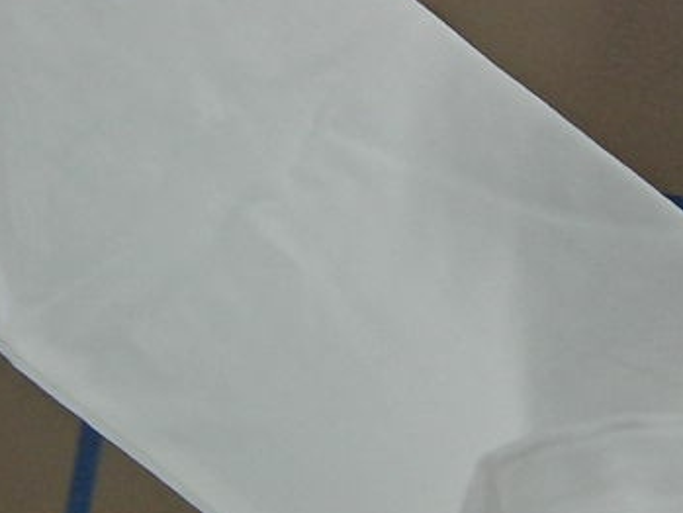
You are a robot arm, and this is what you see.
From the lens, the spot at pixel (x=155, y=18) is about 32 cm away.
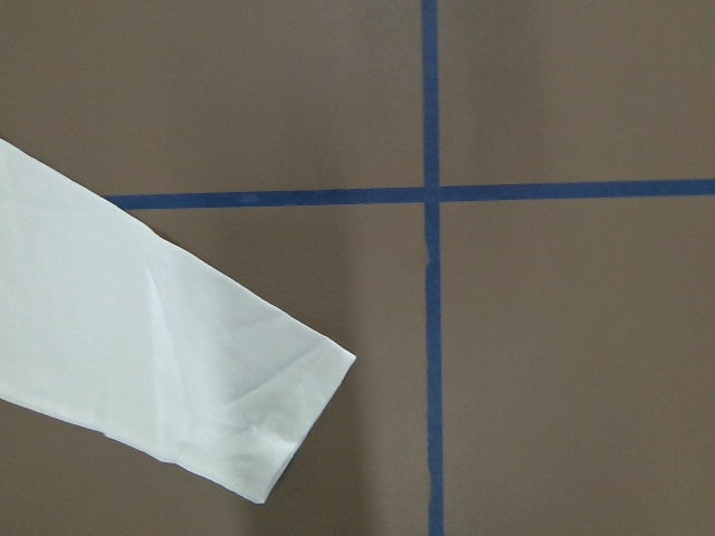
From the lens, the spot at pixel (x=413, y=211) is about 34 cm away.
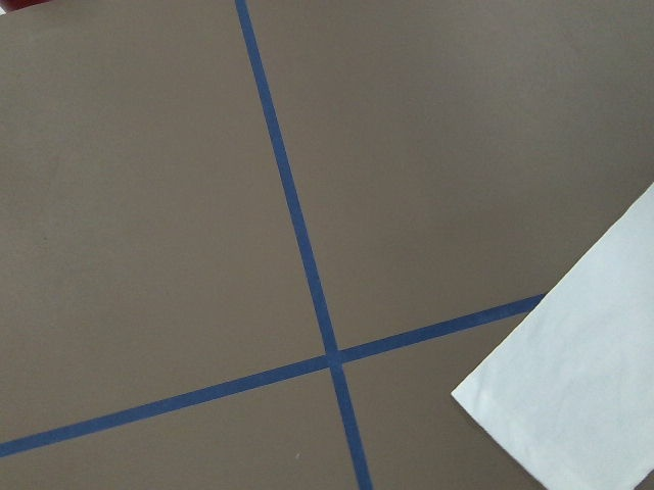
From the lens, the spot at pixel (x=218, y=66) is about 43 cm away.
